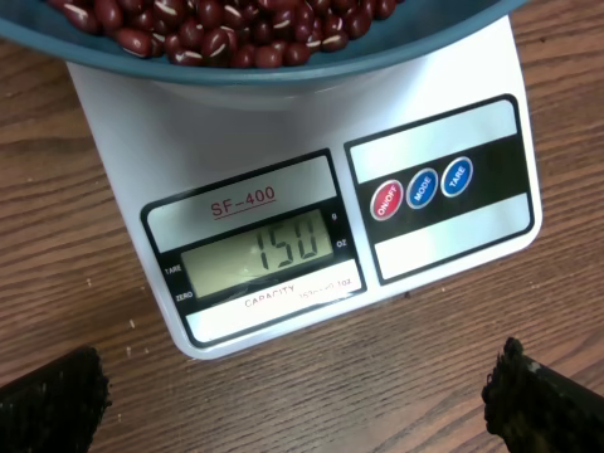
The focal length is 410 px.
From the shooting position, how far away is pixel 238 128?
5.40 inches

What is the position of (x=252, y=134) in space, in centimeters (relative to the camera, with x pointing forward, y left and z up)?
(13.8, 1.7, 3.1)

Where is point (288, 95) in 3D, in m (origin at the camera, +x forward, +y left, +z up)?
(0.137, 0.004, 0.044)

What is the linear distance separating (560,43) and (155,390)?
0.224 metres

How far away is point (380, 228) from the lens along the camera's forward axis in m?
0.152

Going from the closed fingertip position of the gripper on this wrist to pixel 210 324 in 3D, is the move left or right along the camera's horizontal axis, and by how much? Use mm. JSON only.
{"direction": "left", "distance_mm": 33}

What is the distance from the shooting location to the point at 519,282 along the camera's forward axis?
181 millimetres

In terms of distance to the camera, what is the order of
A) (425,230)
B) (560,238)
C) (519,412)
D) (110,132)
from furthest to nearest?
(560,238) > (425,230) > (110,132) > (519,412)

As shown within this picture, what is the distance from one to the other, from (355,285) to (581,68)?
13.9 centimetres

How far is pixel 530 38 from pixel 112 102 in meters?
0.168

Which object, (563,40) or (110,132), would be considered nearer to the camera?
(110,132)

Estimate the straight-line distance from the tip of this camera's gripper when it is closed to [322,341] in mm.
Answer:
78

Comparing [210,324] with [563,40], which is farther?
[563,40]

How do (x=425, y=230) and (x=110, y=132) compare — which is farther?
(x=425, y=230)

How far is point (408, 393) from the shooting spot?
0.585ft

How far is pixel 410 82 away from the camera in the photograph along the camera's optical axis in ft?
0.471

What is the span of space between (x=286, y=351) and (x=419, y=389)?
6.2 centimetres

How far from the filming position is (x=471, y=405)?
0.600 feet

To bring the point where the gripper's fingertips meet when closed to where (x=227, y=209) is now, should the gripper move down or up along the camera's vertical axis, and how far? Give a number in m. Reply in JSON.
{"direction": "up", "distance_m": 0.040}

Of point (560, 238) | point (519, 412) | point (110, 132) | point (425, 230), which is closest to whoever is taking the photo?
point (519, 412)

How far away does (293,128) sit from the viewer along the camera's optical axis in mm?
140

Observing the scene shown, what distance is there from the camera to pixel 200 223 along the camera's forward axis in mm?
140

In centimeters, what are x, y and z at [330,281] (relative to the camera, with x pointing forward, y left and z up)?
(15.3, -1.1, -2.0)

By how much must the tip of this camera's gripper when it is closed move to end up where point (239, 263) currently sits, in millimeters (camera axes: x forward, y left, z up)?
(51, 22, 21)

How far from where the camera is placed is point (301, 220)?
0.480 feet

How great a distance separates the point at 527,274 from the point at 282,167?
122 mm

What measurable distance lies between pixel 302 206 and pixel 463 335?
0.097m
